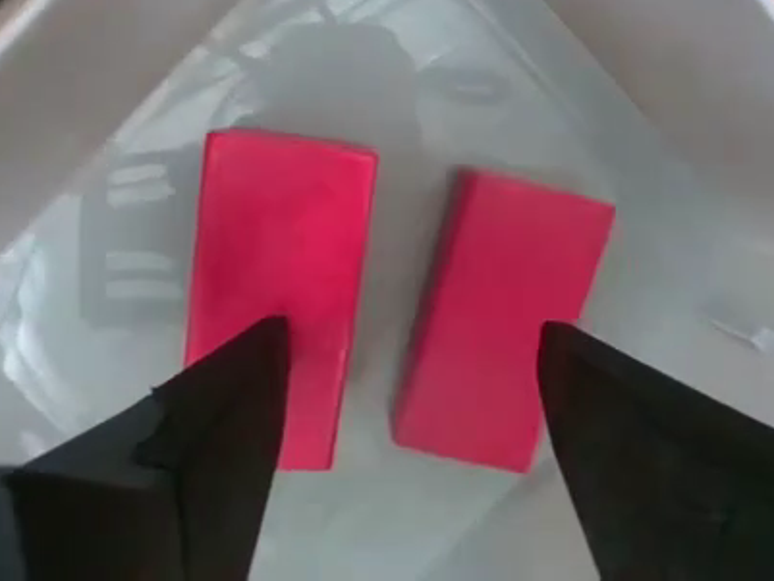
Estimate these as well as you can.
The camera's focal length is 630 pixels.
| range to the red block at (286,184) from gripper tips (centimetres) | 3.7 |
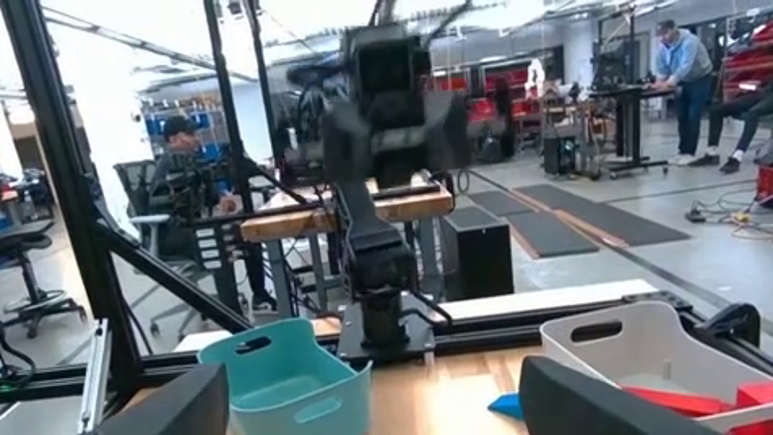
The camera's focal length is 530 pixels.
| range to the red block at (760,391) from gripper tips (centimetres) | 42.2 |
